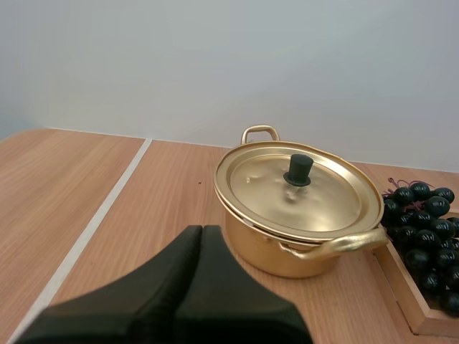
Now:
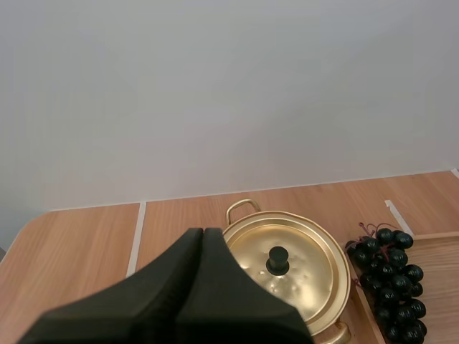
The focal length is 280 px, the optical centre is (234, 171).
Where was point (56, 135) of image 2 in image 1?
[82, 31]
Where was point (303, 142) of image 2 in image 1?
[333, 100]
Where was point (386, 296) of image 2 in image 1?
[424, 237]
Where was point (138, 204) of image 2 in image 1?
[142, 140]
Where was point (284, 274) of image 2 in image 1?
[304, 186]
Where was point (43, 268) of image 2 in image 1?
[22, 167]
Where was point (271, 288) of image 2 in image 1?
[286, 195]
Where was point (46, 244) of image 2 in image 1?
[34, 150]
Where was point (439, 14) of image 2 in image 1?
out of view
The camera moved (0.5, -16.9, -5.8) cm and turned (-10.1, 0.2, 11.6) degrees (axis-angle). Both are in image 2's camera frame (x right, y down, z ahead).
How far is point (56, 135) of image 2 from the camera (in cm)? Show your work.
Same point in image 1: (82, 31)
Lens distortion: small
Without the rotation = (82, 31) rotated by (10.1, -0.2, -11.6) degrees = (32, 2)
Disparity in y = 2 - 135 = -133 px
Pixels from centre = 2 - 171 = -169 px
Depth = (focal length * move down - pixels from centre * move ahead) / disparity = (280 * (-16.9) - (-169) * (-5.8)) / (-133) = (-4732 - 980.2) / (-133) = -5712.2 / (-133) = 42.9 cm
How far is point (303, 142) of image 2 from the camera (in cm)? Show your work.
Same point in image 1: (333, 100)
Lens distortion: small
Without the rotation = (333, 100) rotated by (10.1, -0.2, -11.6) degrees = (316, 25)
Disparity in y = 25 - 142 = -117 px
Pixels from centre = 25 - 171 = -146 px
Depth = (focal length * move down - pixels from centre * move ahead) / disparity = (280 * (-16.9) - (-146) * (-5.8)) / (-117) = (-4732 - 846.8) / (-117) = -5578.8 / (-117) = 47.7 cm
